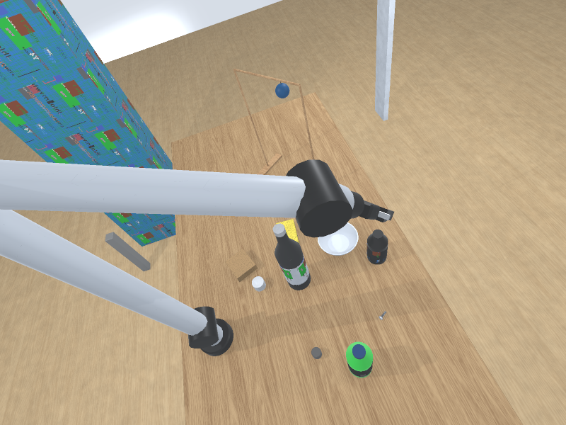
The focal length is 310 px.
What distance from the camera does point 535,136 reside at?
209.1 cm

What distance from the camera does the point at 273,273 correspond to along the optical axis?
1.049m

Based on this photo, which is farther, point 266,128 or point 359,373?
point 266,128

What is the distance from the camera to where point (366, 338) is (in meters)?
0.869

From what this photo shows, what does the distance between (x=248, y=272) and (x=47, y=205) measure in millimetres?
731

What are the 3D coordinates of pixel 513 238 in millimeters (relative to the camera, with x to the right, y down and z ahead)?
(1267, 142, 1720)

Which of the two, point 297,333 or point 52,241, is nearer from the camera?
point 52,241

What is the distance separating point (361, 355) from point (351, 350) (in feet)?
0.121

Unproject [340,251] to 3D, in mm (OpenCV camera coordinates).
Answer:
(191, 130, 1037)

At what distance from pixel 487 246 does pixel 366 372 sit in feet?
4.399

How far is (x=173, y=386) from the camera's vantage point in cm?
164.1

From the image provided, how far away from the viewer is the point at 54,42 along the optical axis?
1.218 meters

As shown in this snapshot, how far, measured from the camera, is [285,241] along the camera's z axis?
0.807 m

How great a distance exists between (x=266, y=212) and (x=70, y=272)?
1.145 feet

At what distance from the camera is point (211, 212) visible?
41.3cm

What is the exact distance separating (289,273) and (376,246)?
26.5 cm

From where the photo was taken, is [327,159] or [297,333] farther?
[327,159]

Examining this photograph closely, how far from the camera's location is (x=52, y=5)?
124.5 centimetres

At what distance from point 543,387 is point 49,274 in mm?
1799

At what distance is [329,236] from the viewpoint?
1077mm

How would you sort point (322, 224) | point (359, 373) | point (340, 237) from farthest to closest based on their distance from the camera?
point (340, 237)
point (359, 373)
point (322, 224)

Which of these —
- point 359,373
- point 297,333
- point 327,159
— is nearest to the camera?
point 359,373

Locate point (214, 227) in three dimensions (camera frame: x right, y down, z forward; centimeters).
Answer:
(-26.8, 5.9, 121.9)
